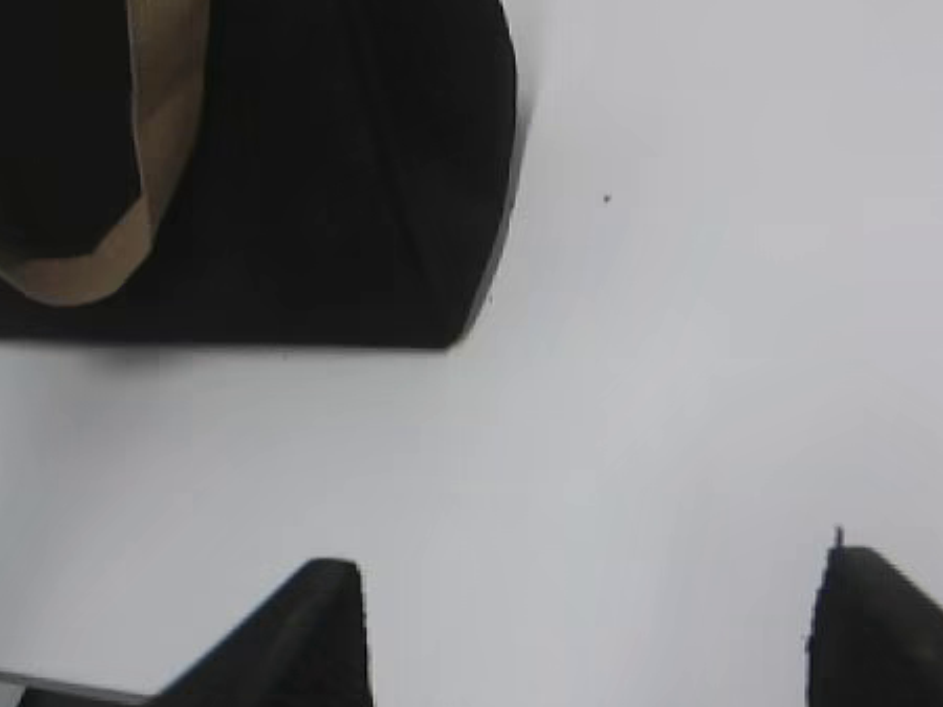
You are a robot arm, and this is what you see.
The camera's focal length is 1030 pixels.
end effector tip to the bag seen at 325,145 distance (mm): 270
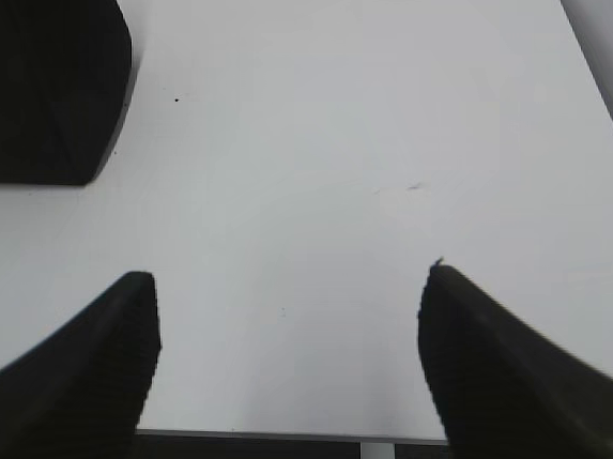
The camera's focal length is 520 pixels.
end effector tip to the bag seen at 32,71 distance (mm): 286
